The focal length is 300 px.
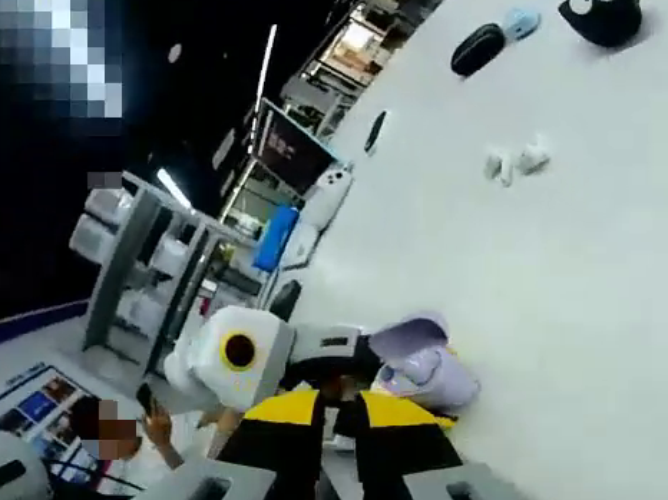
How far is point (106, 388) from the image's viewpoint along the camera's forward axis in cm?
151.1

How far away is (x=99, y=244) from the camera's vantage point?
1.75 m

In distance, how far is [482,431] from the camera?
0.11 m

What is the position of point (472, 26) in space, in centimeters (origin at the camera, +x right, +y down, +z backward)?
(23.1, -38.0, -36.8)

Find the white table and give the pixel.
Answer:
(641, 317)

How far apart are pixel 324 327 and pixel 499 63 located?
0.32 m

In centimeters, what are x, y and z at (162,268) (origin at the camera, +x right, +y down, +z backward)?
(-124.1, 13.6, -194.0)

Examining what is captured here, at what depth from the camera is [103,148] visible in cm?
214.7

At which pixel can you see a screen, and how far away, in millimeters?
(285, 152), 761 millimeters

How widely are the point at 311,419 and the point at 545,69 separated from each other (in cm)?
28.5

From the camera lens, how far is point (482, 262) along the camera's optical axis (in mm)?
172

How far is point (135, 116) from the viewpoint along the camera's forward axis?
7.733ft

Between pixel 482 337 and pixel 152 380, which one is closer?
pixel 482 337

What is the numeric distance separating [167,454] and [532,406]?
3.451 feet

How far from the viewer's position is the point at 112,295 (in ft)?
6.38

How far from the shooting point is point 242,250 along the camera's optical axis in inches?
84.81

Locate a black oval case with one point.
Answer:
(476, 47)

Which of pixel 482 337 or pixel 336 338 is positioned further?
pixel 336 338

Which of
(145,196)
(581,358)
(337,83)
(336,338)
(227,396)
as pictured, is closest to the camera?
(581,358)

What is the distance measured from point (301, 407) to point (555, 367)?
0.10 m
